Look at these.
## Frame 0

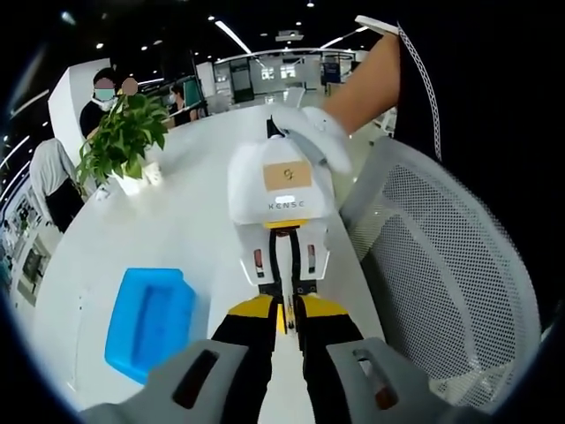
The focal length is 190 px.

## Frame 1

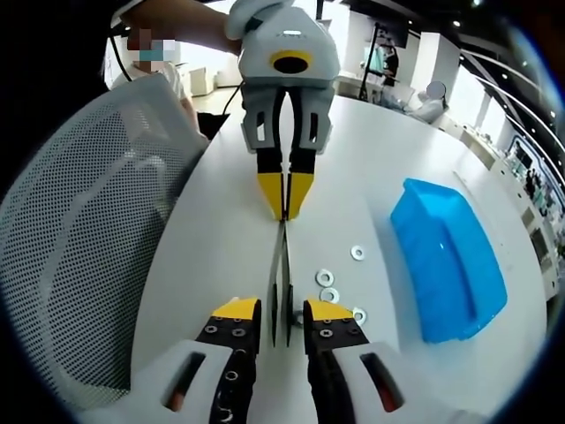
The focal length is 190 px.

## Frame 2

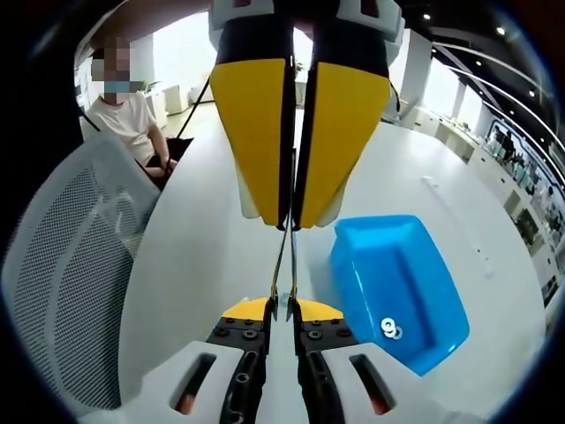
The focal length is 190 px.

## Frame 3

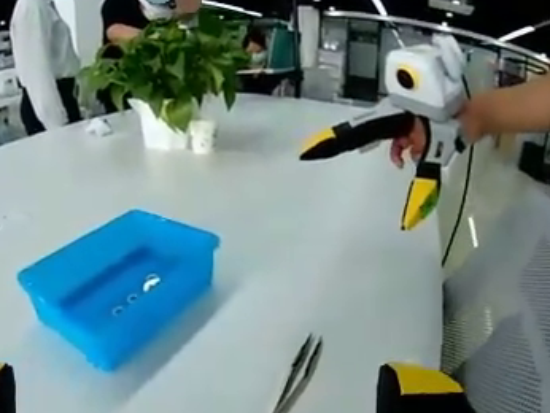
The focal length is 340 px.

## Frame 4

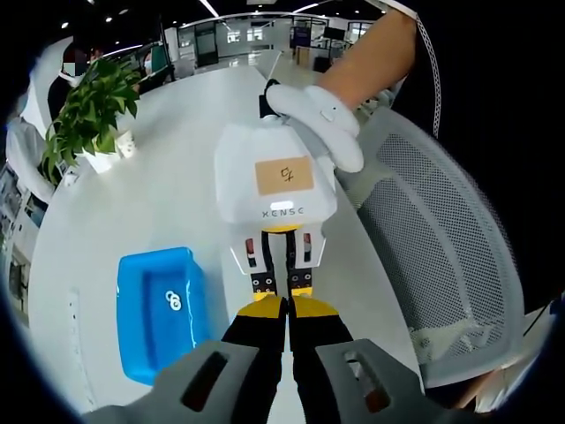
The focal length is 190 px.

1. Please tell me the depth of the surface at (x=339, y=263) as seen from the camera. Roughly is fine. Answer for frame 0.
26 cm.
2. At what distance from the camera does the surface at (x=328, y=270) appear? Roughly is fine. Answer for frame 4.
24 cm.
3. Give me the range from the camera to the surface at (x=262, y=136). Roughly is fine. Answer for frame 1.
15 cm.
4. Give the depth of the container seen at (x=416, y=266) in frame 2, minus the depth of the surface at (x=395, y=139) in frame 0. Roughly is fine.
-5 cm.
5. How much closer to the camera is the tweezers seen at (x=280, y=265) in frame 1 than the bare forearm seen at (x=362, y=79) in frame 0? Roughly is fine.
5 cm.
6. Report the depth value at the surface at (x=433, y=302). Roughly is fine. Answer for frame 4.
18 cm.
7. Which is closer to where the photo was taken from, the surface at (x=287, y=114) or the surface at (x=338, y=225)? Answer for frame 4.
The surface at (x=287, y=114).
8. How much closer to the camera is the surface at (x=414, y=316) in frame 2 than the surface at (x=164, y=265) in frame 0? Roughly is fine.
12 cm.
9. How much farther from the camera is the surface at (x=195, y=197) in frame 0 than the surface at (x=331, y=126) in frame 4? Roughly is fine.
34 cm.
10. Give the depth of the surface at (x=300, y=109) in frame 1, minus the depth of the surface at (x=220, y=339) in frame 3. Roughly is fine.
-13 cm.
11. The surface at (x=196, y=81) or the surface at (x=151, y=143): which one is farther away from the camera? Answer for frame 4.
The surface at (x=196, y=81).
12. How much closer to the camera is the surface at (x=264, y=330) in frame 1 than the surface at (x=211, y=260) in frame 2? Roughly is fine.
8 cm.
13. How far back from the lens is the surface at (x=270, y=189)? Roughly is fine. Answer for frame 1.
16 cm.
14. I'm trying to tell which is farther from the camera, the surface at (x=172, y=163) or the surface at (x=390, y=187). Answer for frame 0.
The surface at (x=172, y=163).
